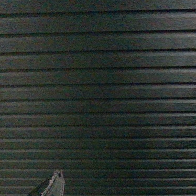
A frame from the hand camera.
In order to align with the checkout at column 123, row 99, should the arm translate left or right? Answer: left
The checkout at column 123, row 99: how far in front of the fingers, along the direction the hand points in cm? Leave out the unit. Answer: 21.3
